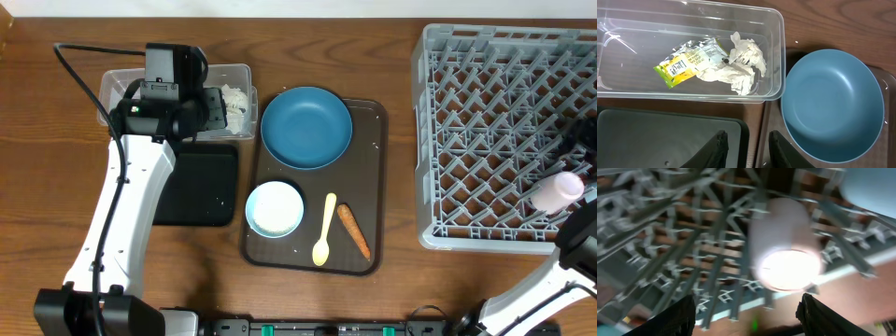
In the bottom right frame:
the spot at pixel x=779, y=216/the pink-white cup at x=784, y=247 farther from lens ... The spot at pixel x=779, y=216.
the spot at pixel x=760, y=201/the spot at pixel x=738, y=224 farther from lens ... The spot at pixel x=738, y=224.
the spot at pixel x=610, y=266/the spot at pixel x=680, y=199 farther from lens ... The spot at pixel x=610, y=266.
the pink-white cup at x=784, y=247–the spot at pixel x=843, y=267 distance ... 14.8 centimetres.
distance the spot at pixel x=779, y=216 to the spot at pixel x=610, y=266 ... 27.4 centimetres.
